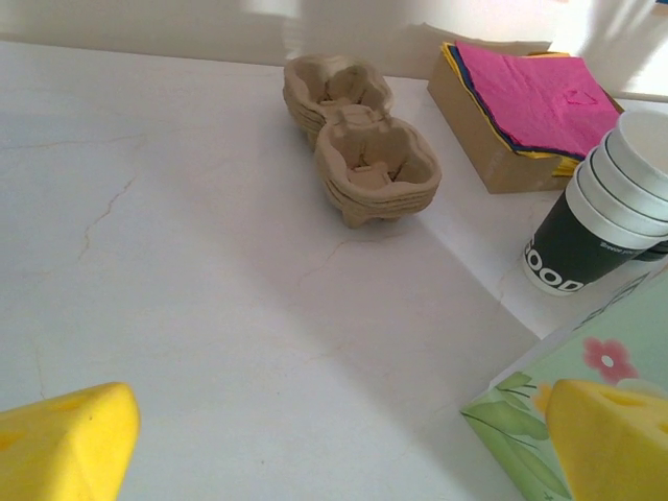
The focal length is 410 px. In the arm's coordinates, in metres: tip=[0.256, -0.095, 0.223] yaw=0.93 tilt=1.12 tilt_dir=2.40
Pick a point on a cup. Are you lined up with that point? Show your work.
Cup: at (637, 143)
Spot straight below the gripper: below the image
Gap right in the image ≈ 0.220 m
Gap up in the image ≈ 0.202 m
Image right, in the arm's axes = (cos(yaw), sin(yaw)) = (cos(0.93), sin(0.93)) = (0.598, 0.802)
Image up, in the arm's axes = (-sin(yaw), cos(yaw)) = (-0.802, 0.598)
Move = gap right · image right + gap up · image up = 0.220 · (0.598, 0.802) + 0.202 · (-0.802, 0.598) = (-0.030, 0.297) m
Target = tip + move = (0.256, -0.095) + (-0.030, 0.297) = (0.226, 0.202) m
Distance to move = √((-0.030)² + 0.297²) = 0.299 m
Lined up (within 0.02 m)? 0.299 ≥ 0.02, so no
